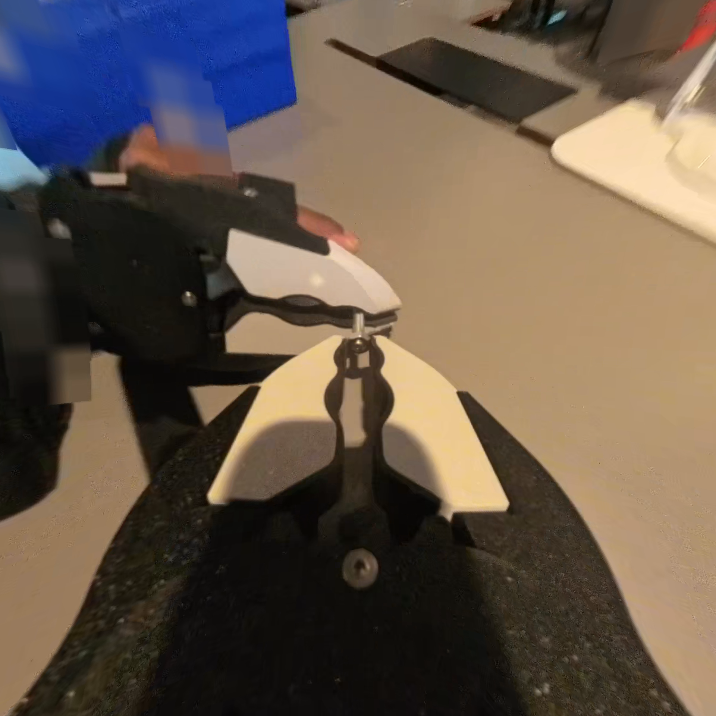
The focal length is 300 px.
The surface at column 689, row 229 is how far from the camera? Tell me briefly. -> Somewhere near 21.2 centimeters.
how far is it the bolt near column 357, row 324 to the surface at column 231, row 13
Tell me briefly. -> roughly 35.6 centimeters
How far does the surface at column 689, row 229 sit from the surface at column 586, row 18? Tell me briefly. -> Just about 521.7 centimeters.
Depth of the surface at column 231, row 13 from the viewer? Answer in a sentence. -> I'd say 28.2 centimeters.
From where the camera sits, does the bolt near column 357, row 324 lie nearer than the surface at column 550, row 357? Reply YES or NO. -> YES
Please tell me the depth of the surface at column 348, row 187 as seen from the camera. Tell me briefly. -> About 28.0 centimeters.
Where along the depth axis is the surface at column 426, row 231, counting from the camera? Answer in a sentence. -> The surface at column 426, row 231 sits about 24.1 centimeters away.
